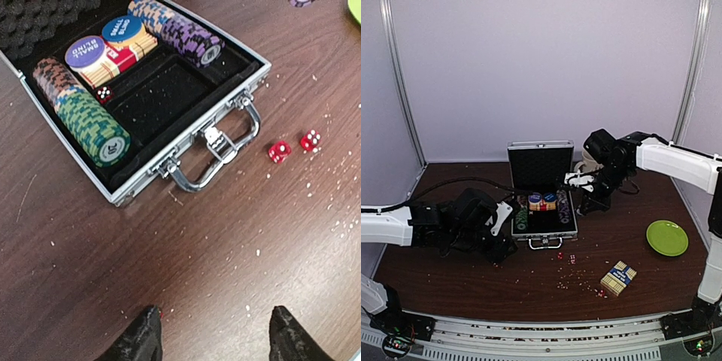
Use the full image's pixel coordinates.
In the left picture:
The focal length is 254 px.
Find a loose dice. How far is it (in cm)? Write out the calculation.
Position in the image: (279, 150)
Opposite edges: (271, 159), (287, 143)
Size in the image = sqrt((287 - 271)**2 + (159 - 143)**2) = 23 px
Actual size ~ 2.2 cm
Depth = focal length * actual size / size in the image = 254 * 2.2 / 23 = 24.3 cm
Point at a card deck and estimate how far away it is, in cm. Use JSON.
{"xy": [117, 61], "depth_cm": 23.7}
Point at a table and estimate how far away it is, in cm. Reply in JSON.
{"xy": [79, 286], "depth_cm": 20.1}
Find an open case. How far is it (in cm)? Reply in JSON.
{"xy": [139, 181], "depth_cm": 20.6}
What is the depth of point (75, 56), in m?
0.225
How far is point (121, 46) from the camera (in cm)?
24.2
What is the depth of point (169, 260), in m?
0.213
